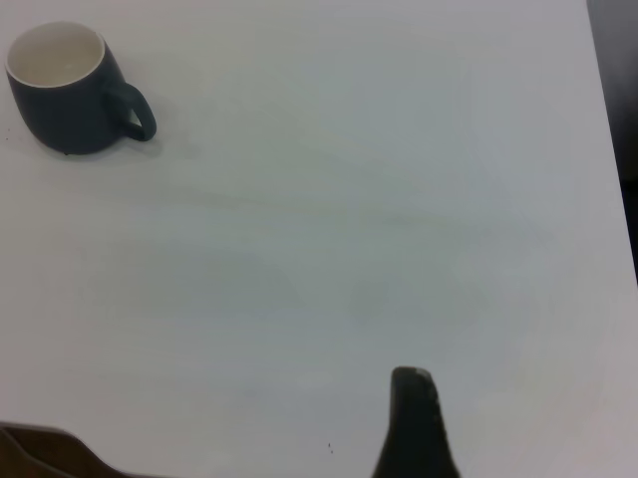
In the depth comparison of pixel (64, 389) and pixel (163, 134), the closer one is pixel (64, 389).
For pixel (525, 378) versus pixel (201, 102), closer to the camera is pixel (525, 378).
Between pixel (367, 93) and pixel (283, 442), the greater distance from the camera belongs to pixel (367, 93).
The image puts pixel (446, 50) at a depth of 0.65 m.
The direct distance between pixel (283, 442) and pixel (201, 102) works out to 0.34 m.
